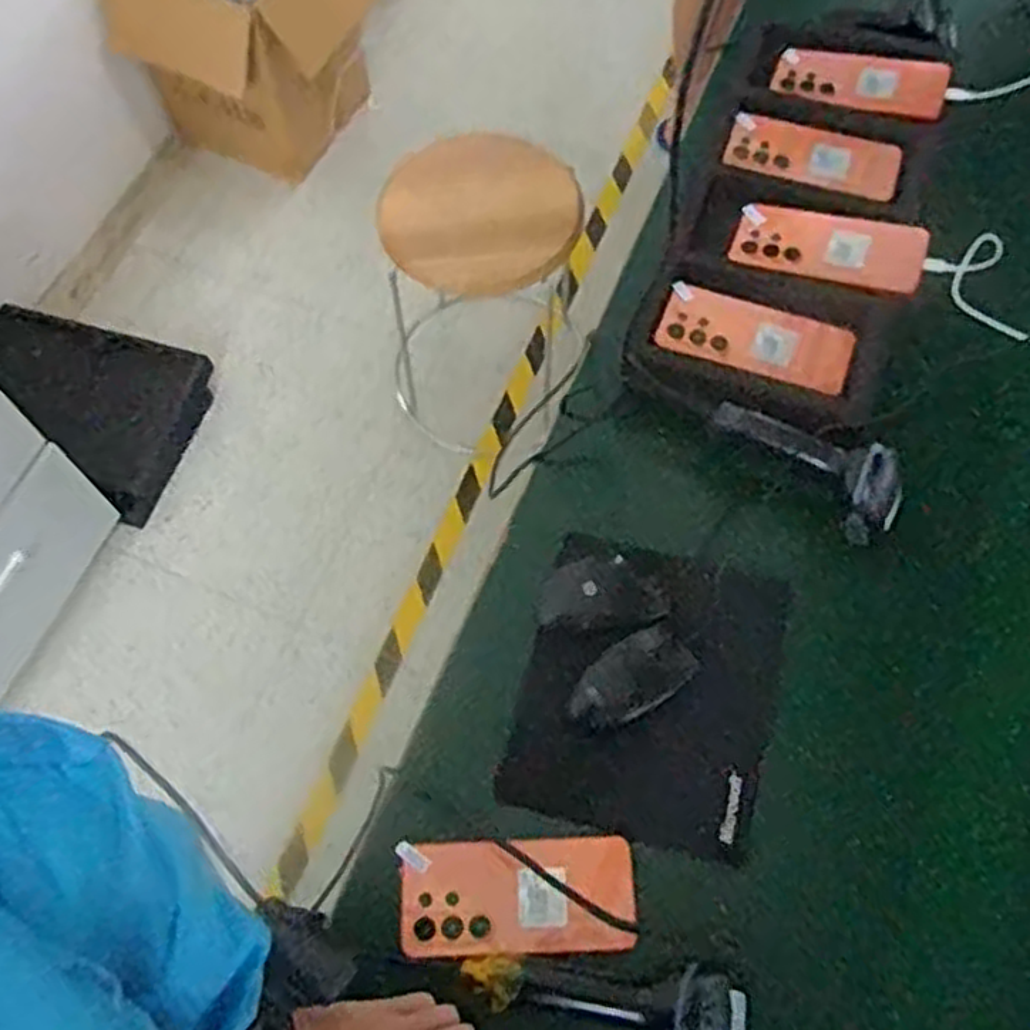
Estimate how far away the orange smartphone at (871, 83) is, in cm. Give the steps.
Edges: (772, 74), (947, 91)
Actual size across the line of sight ≈ 17.8 cm
Size in pixels = √((947 − 772)² + (91 − 74)²) = 176 px
Focal length ≈ 910 px
Depth = focal length × actual size / size in pixels = 910 × 17.8 / 176 = 92.0 cm
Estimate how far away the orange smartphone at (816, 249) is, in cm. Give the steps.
Edges: (732, 236), (924, 263)
Actual size across the line of sight ≈ 17.8 cm
Size in pixels = √((924 − 732)² + (263 − 236)²) = 194 px
Depth = focal length × actual size / size in pixels = 910 × 17.8 / 194 = 83.5 cm
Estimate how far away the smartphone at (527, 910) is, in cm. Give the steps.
Edges: (398, 901), (635, 894)
Actual size across the line of sight ≈ 17.3 cm
Size in pixels = √((635 − 398)² + (901 − 894)²) = 237 px
Depth = focal length × actual size / size in pixels = 910 × 17.3 / 237 = 66.4 cm
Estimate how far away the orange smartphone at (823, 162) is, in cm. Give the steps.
Edges: (728, 138), (899, 177)
Actual size across the line of sight ≈ 17.2 cm
Size in pixels = √((899 − 728)² + (177 − 138)²) = 175 px
Depth = focal length × actual size / size in pixels = 910 × 17.2 / 175 = 89.4 cm
